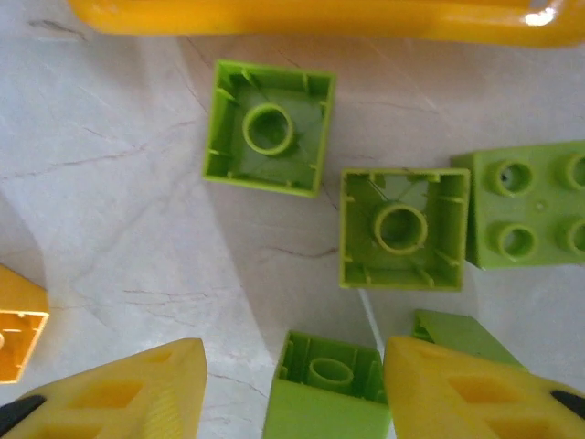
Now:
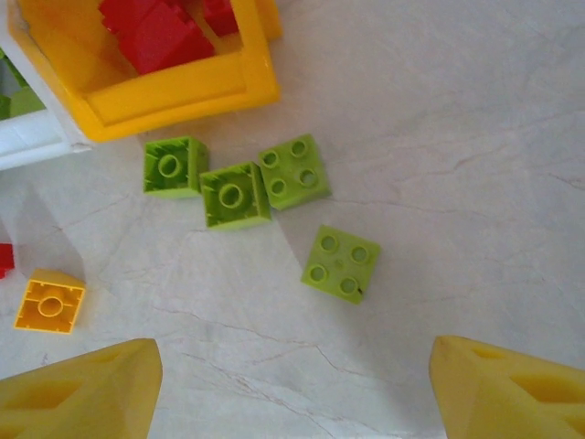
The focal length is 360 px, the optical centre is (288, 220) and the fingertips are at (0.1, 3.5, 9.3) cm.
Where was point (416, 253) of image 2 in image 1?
out of view
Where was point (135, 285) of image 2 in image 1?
[147, 317]
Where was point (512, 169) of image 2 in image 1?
out of view
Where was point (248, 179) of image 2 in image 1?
[449, 206]
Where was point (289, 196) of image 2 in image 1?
[534, 262]
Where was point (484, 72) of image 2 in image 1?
out of view
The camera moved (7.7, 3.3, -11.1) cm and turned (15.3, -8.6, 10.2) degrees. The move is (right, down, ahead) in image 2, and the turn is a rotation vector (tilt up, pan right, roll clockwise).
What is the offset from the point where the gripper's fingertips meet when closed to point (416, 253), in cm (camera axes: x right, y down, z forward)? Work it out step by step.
In image 1: out of view, so can't triangulate
Depth ≈ 18.6 cm
Right of the camera = (x - centre x) · depth / focal length = (416 - 288) · 18.6 / 360 = 6.6 cm
Down from the camera = (y - centre y) · depth / focal length = (253 - 220) · 18.6 / 360 = 1.7 cm
From the fingertips = (right, down, depth) - fingertips = (6.6, 1.7, 18.6) - (0.1, 3.5, 9.3) = (6.5, -1.8, 9.3) cm
Between the fingers? no
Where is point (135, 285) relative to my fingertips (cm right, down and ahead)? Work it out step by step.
In image 1: (147, 317)
Lens distortion: small
Corrected for the turn = (147, 317) rotated by (-15.3, 8.6, -10.2) degrees = (222, 445)
Parallax in y = 445 - 285 = 160 px
Pixels from centre = 445 - 220 = 225 px
Depth = (focal length · move down - pixels from centre · move ahead) / parallax = (360 · 3.3 - 225 · (-11.1)) / 160 = (1188 - (-2497.5)) / 160 = 3685.5 / 160 = 23.0 cm
Right of the camera = (x - centre x) · depth / focal length = (135 - 288) · 23.0 / 360 = -9.8 cm
Down from the camera = (y - centre y) · depth / focal length = (285 - 220) · 23.0 / 360 = 4.2 cm
From the fingertips = (right, down, depth) - fingertips = (-9.8, 4.2, 23.0) - (0.1, 3.5, 9.3) = (-9.9, 0.7, 13.7) cm
Between the fingers? no
